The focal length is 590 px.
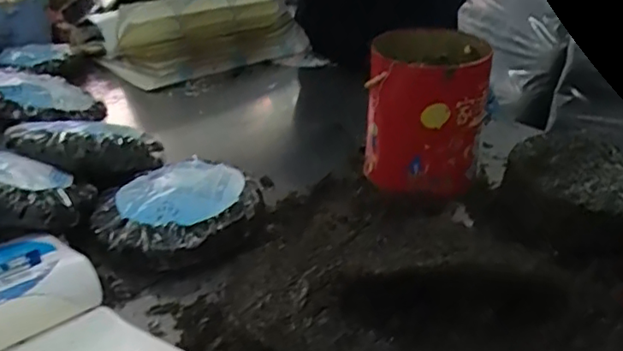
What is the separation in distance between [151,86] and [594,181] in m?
0.804

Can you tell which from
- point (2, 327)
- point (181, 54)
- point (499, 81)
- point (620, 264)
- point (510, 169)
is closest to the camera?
point (2, 327)

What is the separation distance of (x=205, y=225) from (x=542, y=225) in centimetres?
38.0

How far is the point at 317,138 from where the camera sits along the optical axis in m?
1.046

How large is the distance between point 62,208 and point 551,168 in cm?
56.6

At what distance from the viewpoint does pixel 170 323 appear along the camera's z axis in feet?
1.912

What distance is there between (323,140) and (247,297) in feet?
1.832

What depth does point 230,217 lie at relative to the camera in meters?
0.668

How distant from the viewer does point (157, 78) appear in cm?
117.4

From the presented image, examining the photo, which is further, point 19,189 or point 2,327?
point 19,189

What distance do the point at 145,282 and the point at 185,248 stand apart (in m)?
0.055

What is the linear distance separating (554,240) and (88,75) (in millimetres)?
914

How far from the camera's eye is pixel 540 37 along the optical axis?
83.41 inches

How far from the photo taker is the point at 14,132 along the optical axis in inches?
29.86

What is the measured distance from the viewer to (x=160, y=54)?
1.187 metres

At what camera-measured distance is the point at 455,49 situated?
847 millimetres

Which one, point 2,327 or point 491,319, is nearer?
point 491,319

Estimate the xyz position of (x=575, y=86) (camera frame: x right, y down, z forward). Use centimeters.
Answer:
(86.2, -28.9, 193.3)

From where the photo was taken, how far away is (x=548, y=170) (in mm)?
698

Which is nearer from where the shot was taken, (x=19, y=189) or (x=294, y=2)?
(x=19, y=189)

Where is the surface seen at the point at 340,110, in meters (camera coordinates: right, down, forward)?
(0.051, -0.115, 1.053)

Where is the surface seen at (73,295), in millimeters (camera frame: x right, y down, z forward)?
(-229, 116, 569)

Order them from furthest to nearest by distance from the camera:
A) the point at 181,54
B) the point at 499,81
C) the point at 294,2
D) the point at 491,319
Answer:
1. the point at 499,81
2. the point at 294,2
3. the point at 181,54
4. the point at 491,319
